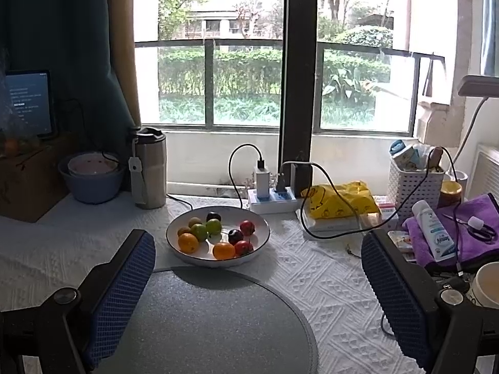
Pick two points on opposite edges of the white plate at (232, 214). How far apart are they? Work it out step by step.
Real span ~ 17.7 cm
Opposite edges: (167, 238), (269, 234)
Span in pixels = sqrt((269 - 167)**2 + (238 - 234)**2) = 102 px
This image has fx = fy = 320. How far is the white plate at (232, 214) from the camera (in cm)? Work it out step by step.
Distance from the camera = focal length * real span / span in pixels = 320 * 17.7 / 102 = 55.5 cm
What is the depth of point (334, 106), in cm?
221.6
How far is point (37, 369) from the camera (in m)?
0.229
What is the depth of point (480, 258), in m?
0.388
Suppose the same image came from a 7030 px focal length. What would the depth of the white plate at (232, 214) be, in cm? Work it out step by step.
Distance from the camera = focal length * real span / span in pixels = 7030 * 17.7 / 102 = 1219.9 cm
